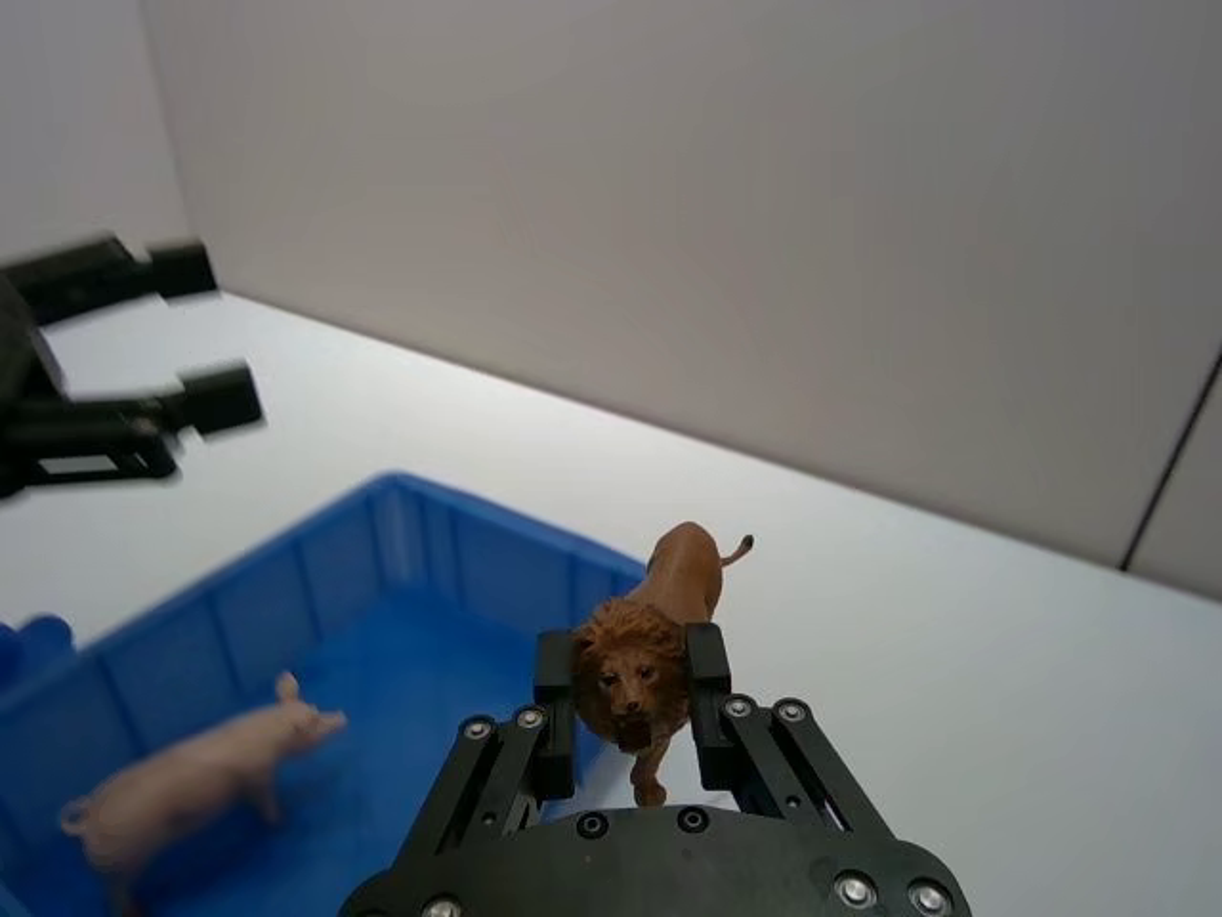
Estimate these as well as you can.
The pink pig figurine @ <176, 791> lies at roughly 264mm from the camera.
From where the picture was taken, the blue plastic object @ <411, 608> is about 414mm away.
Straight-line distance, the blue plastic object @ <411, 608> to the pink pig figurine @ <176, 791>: 161mm.
